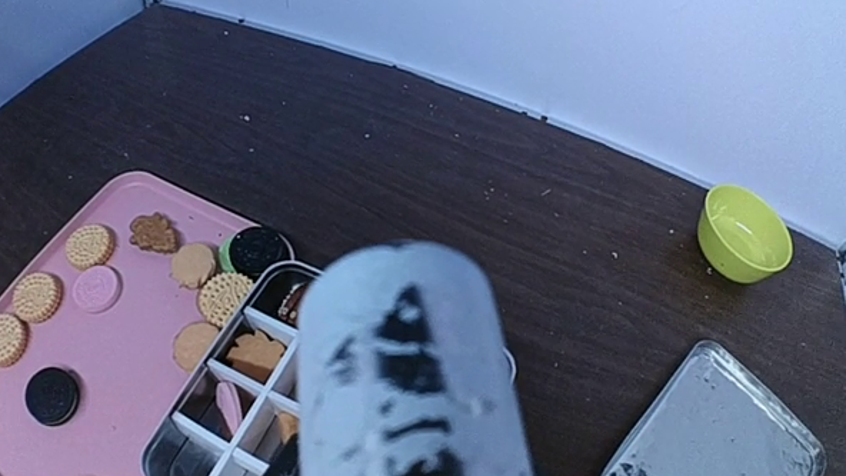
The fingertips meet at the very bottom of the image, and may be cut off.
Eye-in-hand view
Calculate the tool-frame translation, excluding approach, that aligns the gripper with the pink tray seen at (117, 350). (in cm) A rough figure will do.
22 cm to the left; 15 cm down
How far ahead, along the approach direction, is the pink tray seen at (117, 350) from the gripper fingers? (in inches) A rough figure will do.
7 in
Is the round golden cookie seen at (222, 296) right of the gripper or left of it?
Left
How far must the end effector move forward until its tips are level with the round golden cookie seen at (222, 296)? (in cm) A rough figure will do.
22 cm
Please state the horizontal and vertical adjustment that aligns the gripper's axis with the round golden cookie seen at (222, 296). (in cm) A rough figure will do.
13 cm to the left; 12 cm down
